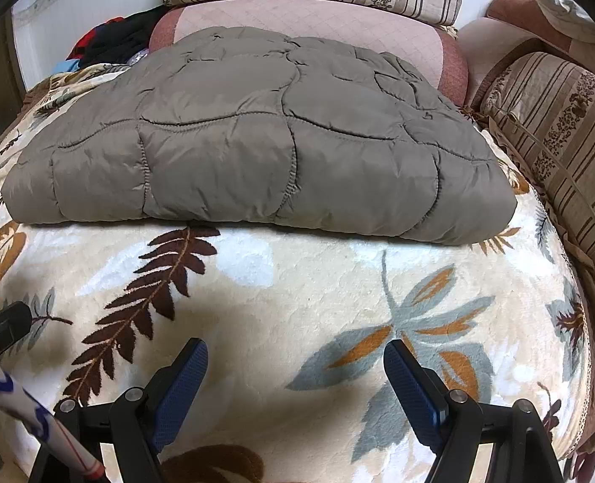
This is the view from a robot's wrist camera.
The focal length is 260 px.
(1) Looking at this photo, what's the depth of the surface at (320, 403)?
Solution: About 129 mm.
(2) Please compute the straight-line distance between the surface at (414, 193) and the surface at (289, 369).
Solution: About 136 mm.
(3) Looking from the camera, how much further away is the surface at (397, 80) than the surface at (289, 369)?
Solution: About 95 mm.
(4) Say the depth of the surface at (414, 193).
Solution: About 157 mm.
